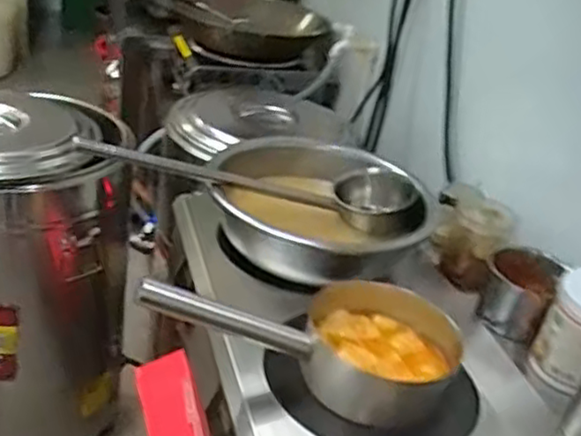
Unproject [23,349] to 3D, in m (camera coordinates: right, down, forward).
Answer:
(-0.573, 0.281, 1.446)

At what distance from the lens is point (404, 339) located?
977 millimetres

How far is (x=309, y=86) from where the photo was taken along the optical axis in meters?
1.96

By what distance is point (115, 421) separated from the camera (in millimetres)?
1660

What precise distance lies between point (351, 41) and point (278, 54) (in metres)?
0.35

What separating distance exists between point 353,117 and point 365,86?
8.8 centimetres

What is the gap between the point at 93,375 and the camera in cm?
153.9

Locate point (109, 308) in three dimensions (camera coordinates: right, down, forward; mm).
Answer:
(-403, 202, 1519)

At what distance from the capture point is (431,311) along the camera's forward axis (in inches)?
39.52

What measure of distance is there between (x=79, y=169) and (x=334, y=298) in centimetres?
57.1

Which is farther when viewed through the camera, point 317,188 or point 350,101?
point 350,101

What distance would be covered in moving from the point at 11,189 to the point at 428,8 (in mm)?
968

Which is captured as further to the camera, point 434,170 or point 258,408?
point 434,170

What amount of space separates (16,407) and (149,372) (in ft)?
1.39

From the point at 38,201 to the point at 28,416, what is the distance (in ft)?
1.94

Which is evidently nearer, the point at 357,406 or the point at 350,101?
the point at 357,406

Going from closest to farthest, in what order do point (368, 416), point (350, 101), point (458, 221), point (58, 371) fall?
point (368, 416) → point (458, 221) → point (58, 371) → point (350, 101)

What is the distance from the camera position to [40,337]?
144.2cm

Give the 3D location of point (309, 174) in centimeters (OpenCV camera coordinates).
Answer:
(3.3, -8.1, 129.8)

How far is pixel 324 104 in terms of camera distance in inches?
80.93

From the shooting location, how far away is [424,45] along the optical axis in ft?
5.22

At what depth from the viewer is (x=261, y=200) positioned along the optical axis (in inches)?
46.88

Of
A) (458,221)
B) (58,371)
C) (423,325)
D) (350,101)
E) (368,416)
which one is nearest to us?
(368,416)
